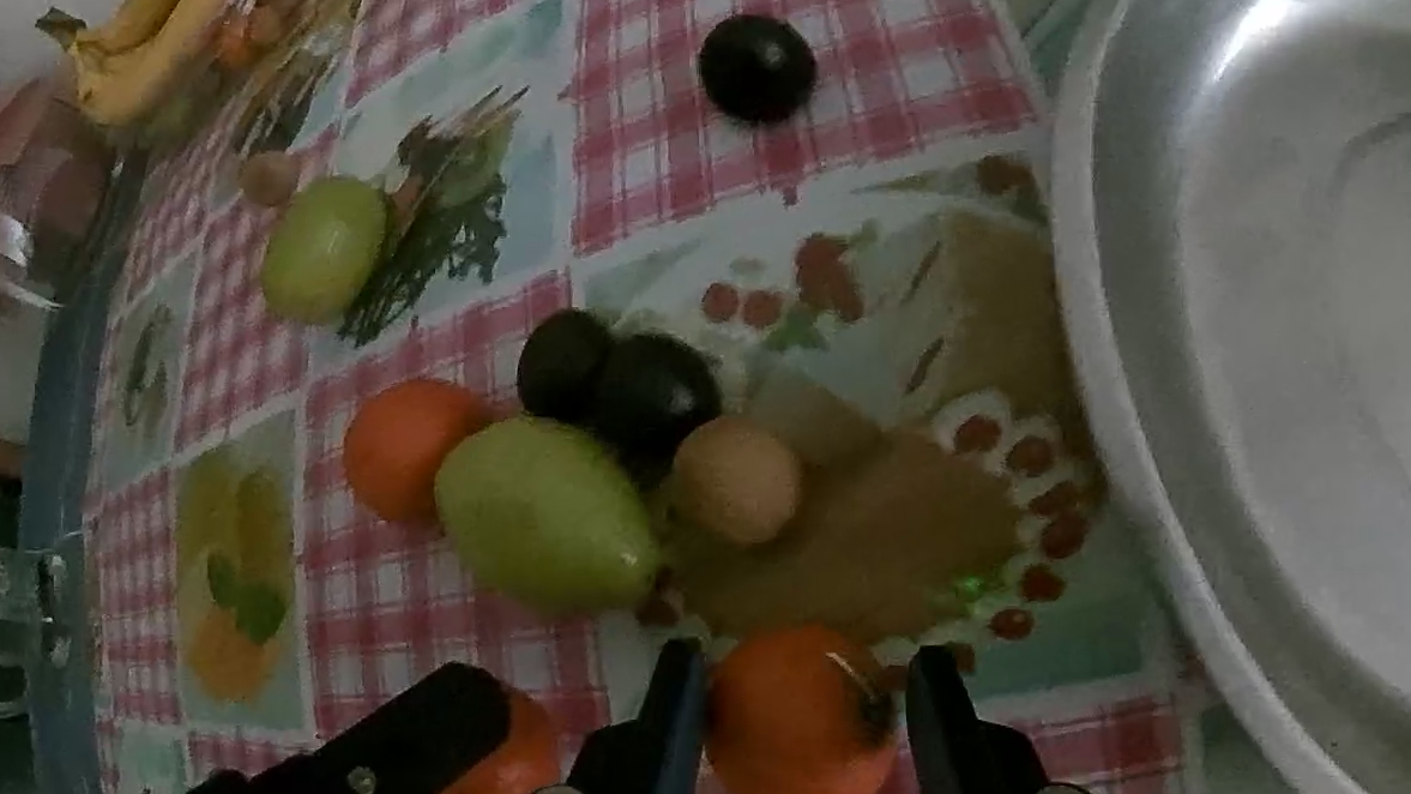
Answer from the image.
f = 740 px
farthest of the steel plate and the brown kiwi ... brown kiwi
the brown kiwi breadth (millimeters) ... 26
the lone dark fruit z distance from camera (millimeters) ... 151
